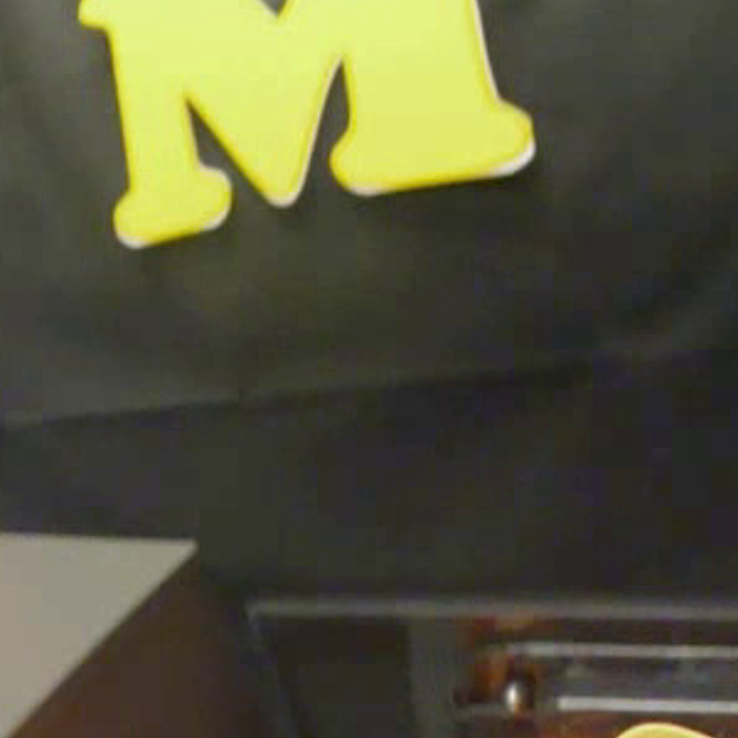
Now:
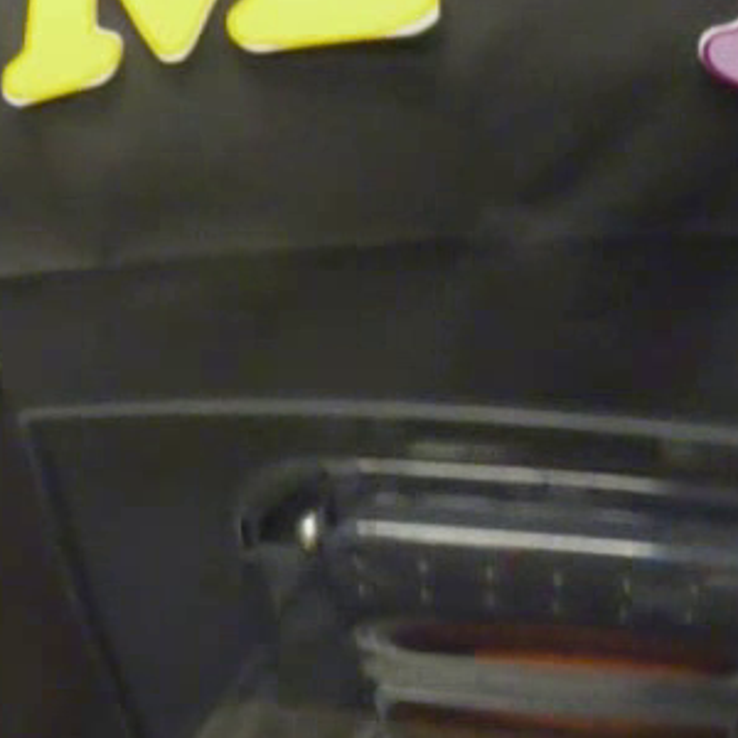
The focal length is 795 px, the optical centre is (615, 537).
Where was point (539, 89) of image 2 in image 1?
[636, 213]
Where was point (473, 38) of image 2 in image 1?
[567, 166]
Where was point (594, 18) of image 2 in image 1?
[676, 138]
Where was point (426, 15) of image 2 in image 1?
[523, 151]
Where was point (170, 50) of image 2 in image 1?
[280, 193]
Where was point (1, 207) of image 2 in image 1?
[123, 342]
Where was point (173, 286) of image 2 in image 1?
[311, 415]
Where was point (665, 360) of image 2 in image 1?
out of view
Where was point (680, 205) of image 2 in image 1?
out of view
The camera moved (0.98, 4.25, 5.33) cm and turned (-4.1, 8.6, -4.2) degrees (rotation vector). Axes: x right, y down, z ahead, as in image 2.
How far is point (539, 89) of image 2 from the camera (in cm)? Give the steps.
Same point in image 1: (636, 213)
Lens distortion: too large to triangulate
Depth by eye ≈ 46.0 cm
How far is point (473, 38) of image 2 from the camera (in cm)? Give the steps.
Same point in image 1: (567, 166)
Lens distortion: too large to triangulate
Depth by eye ≈ 42.7 cm
